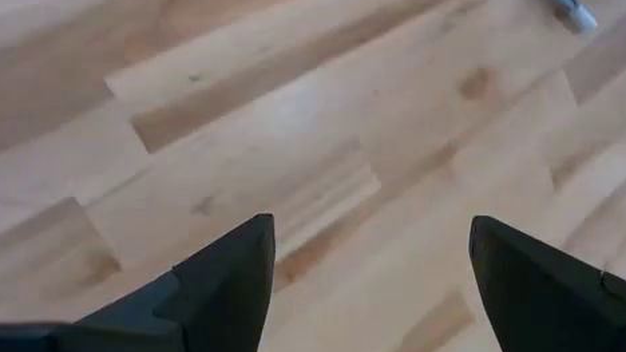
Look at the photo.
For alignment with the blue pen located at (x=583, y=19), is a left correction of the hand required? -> No
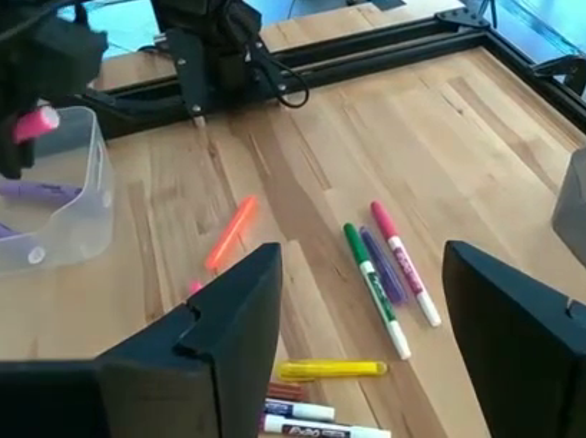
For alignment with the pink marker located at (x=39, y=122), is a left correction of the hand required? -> Yes
